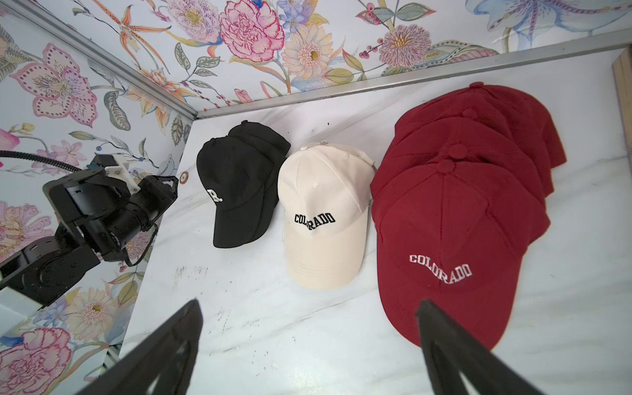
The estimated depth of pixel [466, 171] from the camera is 0.218 metres.
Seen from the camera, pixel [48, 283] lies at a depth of 0.279 metres.
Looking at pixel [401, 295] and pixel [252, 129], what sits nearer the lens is pixel [401, 295].
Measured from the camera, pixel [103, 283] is 0.643 metres away.
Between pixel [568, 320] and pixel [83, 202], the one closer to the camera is pixel [568, 320].
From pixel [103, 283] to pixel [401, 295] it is 0.810 metres.
